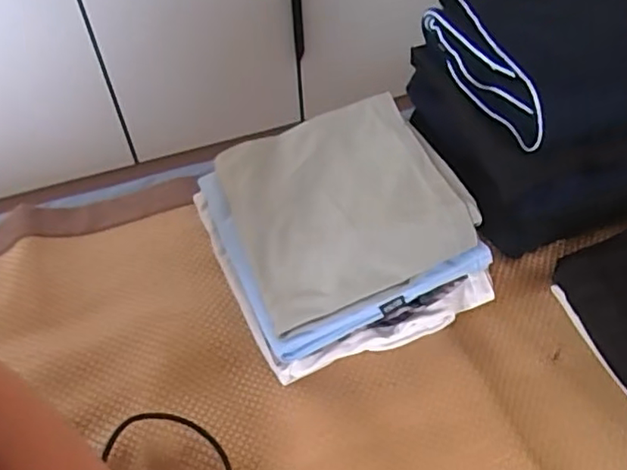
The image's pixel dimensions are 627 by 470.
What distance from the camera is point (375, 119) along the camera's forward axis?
67.9 cm

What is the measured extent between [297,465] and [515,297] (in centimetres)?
27.6

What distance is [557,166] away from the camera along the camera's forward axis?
1.797ft

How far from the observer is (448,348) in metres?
0.562

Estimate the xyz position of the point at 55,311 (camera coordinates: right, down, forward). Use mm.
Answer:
(-258, 79, 618)

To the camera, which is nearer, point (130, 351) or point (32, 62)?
point (130, 351)

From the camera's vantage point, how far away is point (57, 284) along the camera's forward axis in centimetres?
63.7

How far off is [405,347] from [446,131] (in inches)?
9.52

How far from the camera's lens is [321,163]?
0.652 metres

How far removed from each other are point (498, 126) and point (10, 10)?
1.050m

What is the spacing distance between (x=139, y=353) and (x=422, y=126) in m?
0.395

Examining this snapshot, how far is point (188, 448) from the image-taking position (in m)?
0.513

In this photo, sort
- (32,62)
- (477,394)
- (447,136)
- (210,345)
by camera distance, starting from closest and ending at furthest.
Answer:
1. (477,394)
2. (210,345)
3. (447,136)
4. (32,62)

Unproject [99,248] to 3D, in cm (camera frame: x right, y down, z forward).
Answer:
(-23.5, 1.7, 68.3)

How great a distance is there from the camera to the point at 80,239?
0.687 metres

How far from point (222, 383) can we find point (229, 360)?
2.4 cm

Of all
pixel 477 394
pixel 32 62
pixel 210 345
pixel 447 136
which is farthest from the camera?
pixel 32 62

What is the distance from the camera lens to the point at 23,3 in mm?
1223

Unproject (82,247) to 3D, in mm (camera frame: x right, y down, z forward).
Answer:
(-252, 16, 680)

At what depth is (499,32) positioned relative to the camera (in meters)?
0.608

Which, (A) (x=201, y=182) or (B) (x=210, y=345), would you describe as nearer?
(B) (x=210, y=345)

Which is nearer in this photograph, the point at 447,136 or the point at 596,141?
the point at 596,141

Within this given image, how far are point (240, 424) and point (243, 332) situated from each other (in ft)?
0.309
